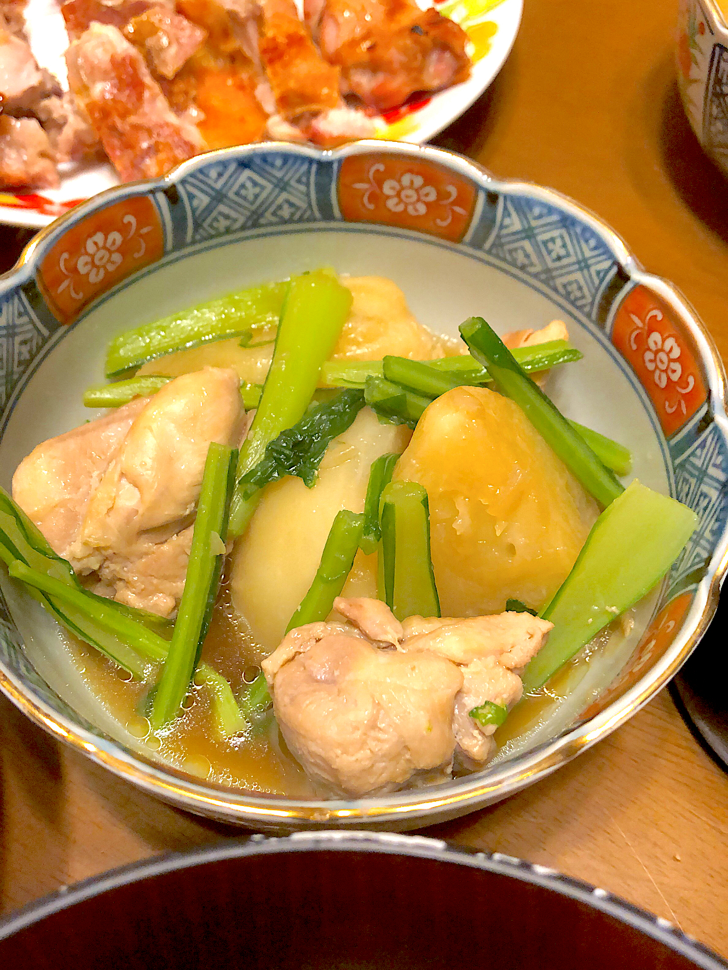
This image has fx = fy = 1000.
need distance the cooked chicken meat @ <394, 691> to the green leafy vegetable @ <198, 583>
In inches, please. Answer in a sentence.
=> The direct distance between the cooked chicken meat @ <394, 691> and the green leafy vegetable @ <198, 583> works out to 2.1 inches.
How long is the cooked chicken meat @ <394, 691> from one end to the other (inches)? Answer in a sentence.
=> The longest visible dimension of the cooked chicken meat @ <394, 691> is 1.9 inches.
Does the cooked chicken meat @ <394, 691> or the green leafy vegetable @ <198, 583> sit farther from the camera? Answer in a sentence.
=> For the cooked chicken meat @ <394, 691> versus the green leafy vegetable @ <198, 583>, the deeper object is the green leafy vegetable.
